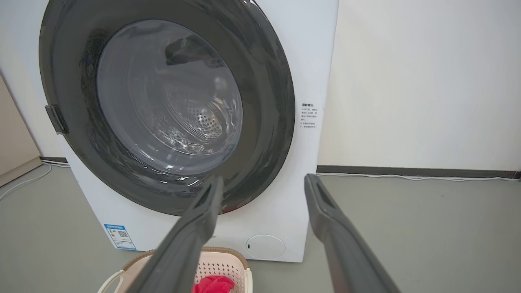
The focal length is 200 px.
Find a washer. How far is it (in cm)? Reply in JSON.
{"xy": [156, 127], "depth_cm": 44.6}
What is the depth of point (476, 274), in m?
0.493
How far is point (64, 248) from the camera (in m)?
0.611
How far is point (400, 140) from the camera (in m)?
0.752
